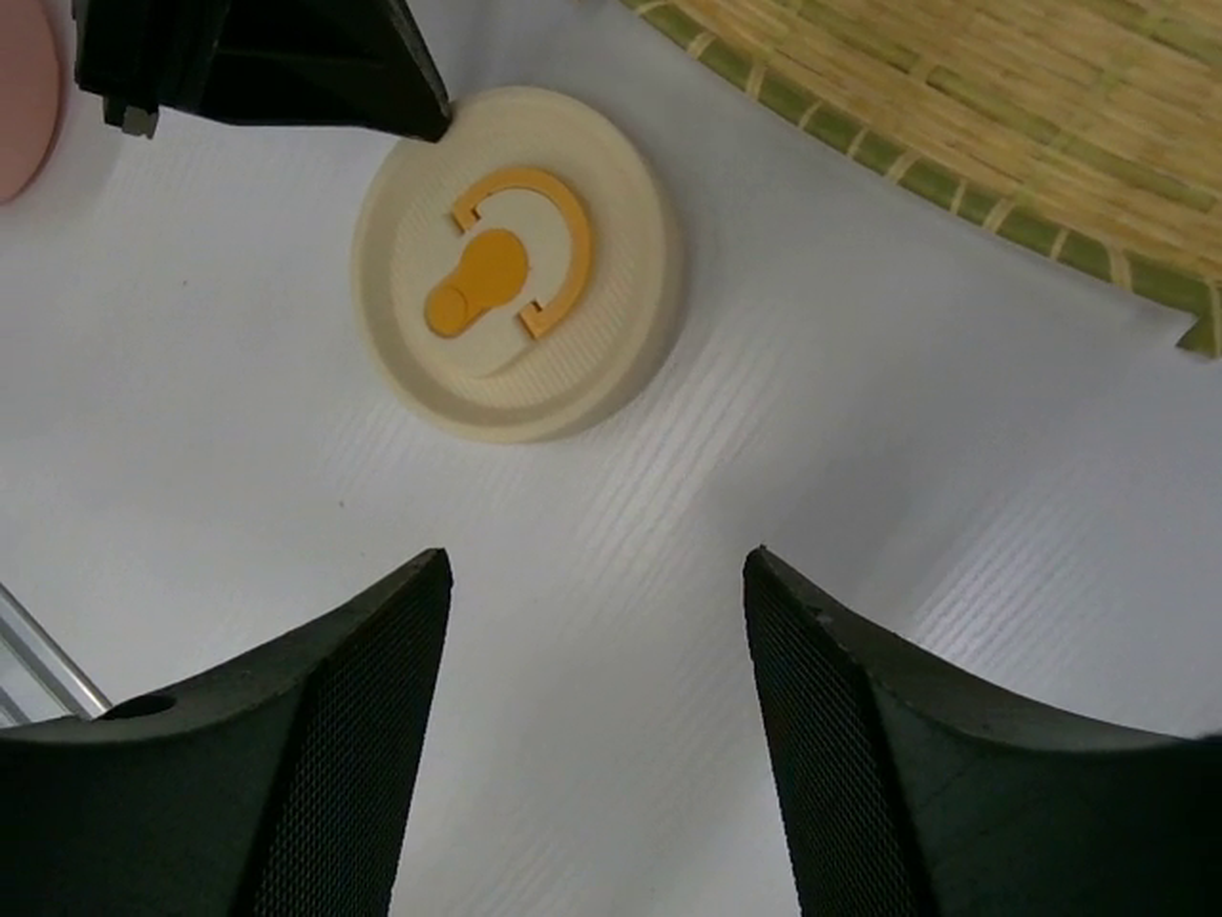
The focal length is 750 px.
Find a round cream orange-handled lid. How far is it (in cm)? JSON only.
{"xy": [520, 256], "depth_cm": 24.0}
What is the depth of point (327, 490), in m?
0.293
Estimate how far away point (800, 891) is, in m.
0.112
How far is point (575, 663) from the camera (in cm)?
26.3
